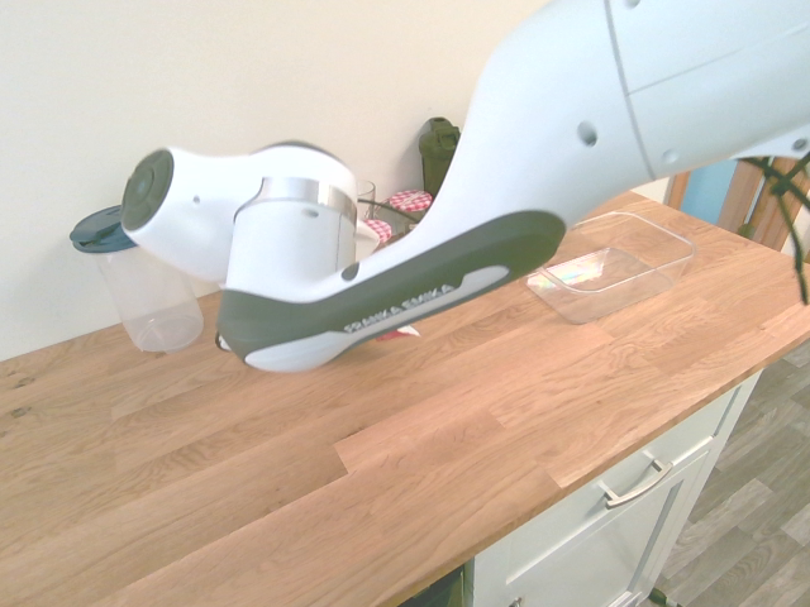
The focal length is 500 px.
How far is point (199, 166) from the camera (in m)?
0.366
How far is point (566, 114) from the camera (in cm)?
23.5
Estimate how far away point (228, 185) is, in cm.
36.5
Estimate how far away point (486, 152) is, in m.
0.256
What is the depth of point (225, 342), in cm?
53.3
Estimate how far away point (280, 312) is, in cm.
32.8
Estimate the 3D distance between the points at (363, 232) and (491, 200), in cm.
30.2
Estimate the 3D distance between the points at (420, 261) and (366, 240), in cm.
29.3
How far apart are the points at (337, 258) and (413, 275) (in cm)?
10.0
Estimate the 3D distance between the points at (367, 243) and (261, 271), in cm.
23.5
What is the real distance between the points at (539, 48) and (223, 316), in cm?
25.5
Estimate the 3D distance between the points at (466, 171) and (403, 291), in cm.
7.6
